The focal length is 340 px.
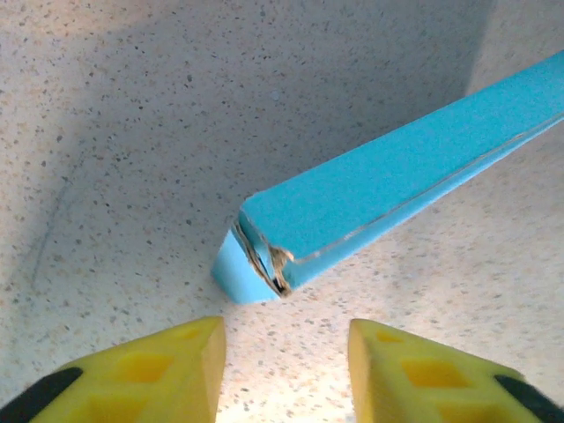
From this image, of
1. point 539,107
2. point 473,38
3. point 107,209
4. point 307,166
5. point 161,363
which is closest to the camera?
point 161,363

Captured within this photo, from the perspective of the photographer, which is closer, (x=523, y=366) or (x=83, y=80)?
(x=83, y=80)

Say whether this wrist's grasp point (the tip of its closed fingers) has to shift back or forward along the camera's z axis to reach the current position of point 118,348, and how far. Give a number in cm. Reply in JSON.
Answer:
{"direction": "back", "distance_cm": 2.2}

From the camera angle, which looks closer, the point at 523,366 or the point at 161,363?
the point at 161,363

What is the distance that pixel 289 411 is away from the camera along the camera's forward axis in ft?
0.736

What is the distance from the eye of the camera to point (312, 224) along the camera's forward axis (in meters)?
0.099

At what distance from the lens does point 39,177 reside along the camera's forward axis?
0.210m

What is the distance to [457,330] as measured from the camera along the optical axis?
0.885 ft

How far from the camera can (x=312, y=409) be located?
0.228m

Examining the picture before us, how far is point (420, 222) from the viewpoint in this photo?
27.8 cm

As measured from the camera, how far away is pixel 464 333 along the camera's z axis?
0.271 m

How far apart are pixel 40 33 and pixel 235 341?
24.1 centimetres

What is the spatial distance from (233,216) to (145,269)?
2.59 inches

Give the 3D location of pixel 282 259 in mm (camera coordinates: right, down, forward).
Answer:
(0, 13, 93)

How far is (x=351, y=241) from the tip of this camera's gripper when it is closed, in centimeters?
3.2

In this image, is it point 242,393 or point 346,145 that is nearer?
point 242,393

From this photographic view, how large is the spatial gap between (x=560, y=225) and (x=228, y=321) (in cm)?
31.9

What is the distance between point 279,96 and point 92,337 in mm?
208

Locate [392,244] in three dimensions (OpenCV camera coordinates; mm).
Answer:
(86, 26, 268)

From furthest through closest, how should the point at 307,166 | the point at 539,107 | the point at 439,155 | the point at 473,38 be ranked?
the point at 473,38 > the point at 307,166 > the point at 539,107 > the point at 439,155

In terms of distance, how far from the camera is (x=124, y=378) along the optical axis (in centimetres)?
6.8

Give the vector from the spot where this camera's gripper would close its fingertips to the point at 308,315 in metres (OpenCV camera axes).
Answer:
(0.018, 0.039, 0.147)

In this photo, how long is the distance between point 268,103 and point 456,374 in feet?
0.757

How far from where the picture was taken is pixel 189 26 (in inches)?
10.04

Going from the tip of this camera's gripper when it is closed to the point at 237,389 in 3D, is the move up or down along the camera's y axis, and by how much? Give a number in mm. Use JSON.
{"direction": "down", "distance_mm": 80}

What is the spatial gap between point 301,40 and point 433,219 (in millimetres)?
183

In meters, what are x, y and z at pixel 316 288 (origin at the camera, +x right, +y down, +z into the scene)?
(0.025, 0.055, 0.245)
